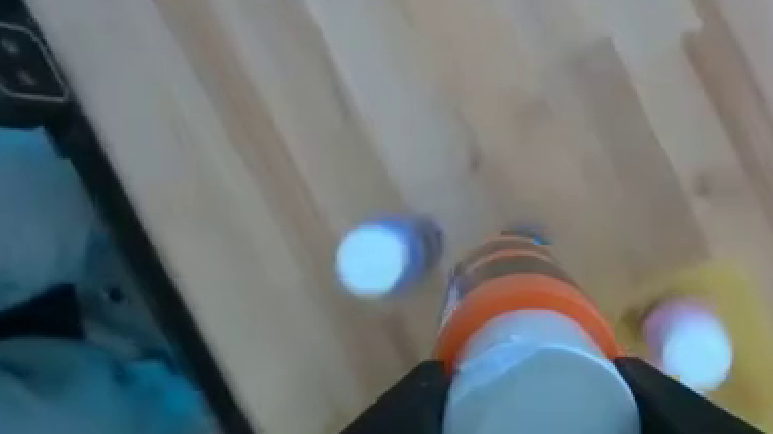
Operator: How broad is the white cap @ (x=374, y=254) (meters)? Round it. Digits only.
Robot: 0.03
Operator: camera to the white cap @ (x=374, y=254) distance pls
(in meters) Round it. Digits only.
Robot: 0.26
